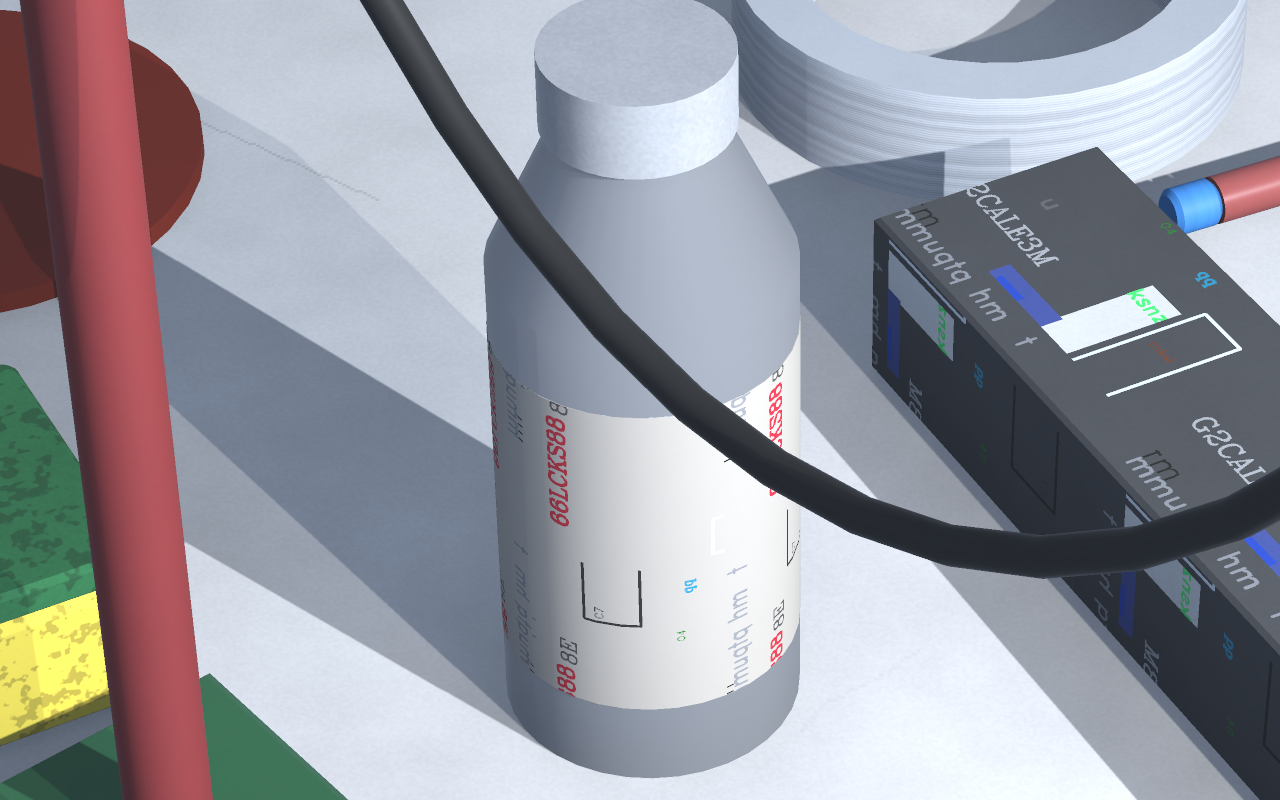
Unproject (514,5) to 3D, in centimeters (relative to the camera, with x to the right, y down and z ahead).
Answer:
(-2.5, -7.8, 89.9)

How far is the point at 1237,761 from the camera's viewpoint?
0.721m

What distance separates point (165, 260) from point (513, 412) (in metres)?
0.161

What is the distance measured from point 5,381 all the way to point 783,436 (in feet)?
0.464

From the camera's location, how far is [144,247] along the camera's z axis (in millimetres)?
624

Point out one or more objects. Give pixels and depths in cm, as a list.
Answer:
- bottle [591,461]: 68.7 cm

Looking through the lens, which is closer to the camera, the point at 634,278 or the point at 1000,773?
the point at 634,278

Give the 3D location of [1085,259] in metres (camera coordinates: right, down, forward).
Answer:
(0.076, -0.024, 0.775)

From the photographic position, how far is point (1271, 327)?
75.9cm

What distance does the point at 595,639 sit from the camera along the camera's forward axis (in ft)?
2.328

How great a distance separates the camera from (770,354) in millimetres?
685

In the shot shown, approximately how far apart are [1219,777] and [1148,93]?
0.163m

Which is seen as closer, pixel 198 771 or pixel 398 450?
pixel 198 771

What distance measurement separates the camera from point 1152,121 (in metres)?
0.843

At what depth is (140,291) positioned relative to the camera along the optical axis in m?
0.626

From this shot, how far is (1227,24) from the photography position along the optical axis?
2.786 ft

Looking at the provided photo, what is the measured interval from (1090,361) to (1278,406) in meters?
0.032
